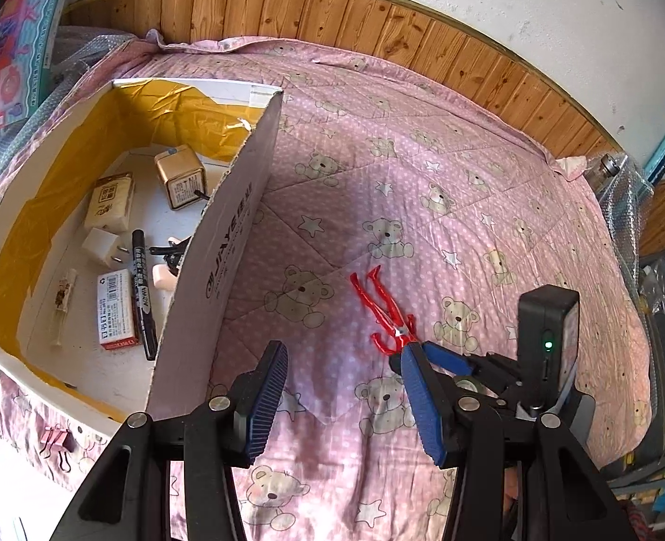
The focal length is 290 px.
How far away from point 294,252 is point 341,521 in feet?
0.840

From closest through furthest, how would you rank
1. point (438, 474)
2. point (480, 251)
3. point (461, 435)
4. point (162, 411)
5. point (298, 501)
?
point (461, 435) → point (162, 411) → point (298, 501) → point (438, 474) → point (480, 251)

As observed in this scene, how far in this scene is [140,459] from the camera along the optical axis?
50 mm

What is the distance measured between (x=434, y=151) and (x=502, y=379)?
40.9 centimetres

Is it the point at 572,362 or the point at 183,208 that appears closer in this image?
the point at 572,362

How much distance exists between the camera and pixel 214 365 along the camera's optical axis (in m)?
0.219

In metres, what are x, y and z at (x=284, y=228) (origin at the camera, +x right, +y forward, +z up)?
(-0.052, 0.307, 0.045)

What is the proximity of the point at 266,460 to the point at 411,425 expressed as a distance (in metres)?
0.131

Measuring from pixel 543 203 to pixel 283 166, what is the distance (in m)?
0.554

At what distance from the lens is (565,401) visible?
11.3cm

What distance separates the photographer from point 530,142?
0.627m

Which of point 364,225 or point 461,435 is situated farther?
point 364,225

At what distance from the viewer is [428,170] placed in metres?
0.429

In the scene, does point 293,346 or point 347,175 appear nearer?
point 293,346

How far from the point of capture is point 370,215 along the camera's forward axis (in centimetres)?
34.5

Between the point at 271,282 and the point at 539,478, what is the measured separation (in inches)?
10.09

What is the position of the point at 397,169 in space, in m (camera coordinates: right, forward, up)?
(0.094, 0.399, 0.148)

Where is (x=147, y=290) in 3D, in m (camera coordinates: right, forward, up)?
(-0.170, 0.225, -0.017)

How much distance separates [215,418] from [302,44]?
2.306ft

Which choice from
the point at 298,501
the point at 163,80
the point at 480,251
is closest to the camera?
the point at 298,501

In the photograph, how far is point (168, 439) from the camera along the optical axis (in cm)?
6.4

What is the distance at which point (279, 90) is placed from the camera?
23.9cm

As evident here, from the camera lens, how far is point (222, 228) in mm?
181
